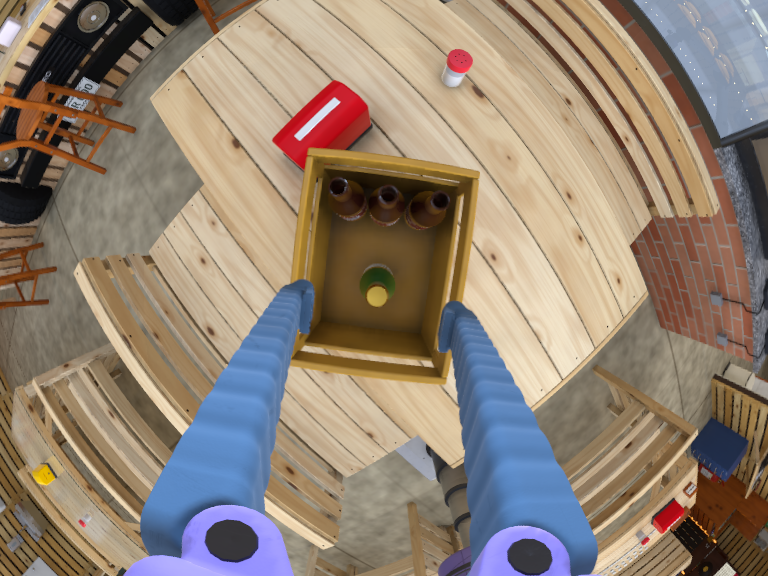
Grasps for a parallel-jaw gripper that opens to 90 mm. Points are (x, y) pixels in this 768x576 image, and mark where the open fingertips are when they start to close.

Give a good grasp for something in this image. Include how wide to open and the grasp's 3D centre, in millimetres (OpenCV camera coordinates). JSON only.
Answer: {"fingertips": [[441, 59], [472, 73]], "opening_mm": 71, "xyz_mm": [152, -460, 505]}

